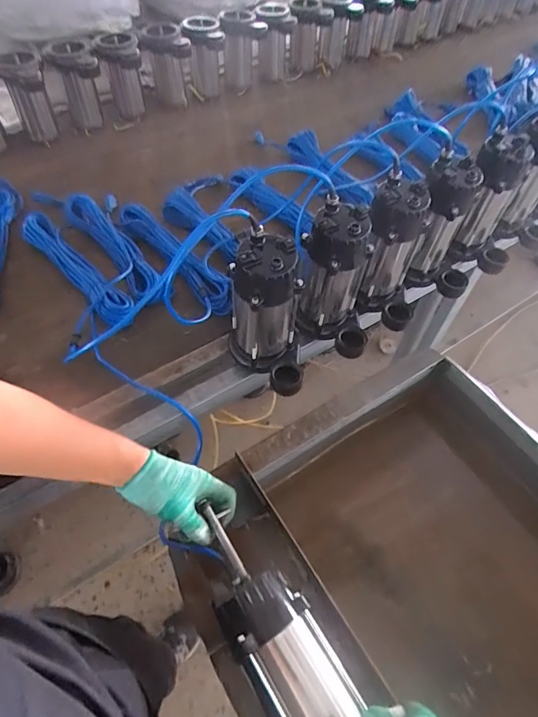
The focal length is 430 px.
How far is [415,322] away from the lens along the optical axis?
1201mm

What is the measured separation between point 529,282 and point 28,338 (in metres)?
2.162

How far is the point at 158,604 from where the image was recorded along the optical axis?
124.2 cm

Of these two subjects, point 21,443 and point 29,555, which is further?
point 29,555

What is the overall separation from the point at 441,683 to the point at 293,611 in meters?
0.400

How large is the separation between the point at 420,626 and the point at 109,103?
151.0cm

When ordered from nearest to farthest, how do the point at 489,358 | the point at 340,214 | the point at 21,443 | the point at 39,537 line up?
the point at 21,443 < the point at 340,214 < the point at 39,537 < the point at 489,358

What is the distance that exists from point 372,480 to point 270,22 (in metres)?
1.273

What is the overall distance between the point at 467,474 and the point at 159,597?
3.192ft

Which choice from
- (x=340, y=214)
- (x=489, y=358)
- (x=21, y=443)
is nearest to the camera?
(x=21, y=443)

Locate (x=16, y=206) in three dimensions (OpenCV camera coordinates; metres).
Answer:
(-0.508, -0.306, 0.854)

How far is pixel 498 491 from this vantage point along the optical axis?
75.0 centimetres

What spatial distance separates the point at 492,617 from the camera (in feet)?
2.306

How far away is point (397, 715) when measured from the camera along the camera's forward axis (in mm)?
377

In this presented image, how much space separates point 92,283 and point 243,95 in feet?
2.848

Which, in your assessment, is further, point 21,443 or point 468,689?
point 468,689

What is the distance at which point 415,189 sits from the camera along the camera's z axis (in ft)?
2.270

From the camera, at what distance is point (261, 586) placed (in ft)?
1.578

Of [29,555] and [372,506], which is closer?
[372,506]

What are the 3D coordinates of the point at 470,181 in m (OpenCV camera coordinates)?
(0.334, -0.293, 0.703)

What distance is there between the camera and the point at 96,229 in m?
0.881

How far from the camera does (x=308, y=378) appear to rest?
166.0 cm

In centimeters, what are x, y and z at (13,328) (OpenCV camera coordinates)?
(-48.6, -5.8, 80.9)
